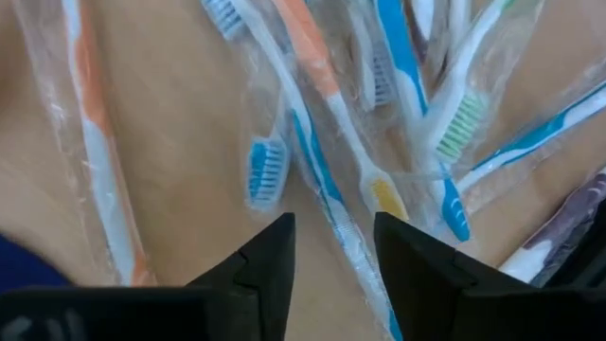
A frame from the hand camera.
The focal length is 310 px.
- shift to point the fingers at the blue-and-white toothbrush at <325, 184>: 0.2 cm left and 0.8 cm up
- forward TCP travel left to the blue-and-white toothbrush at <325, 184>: 1.7 cm
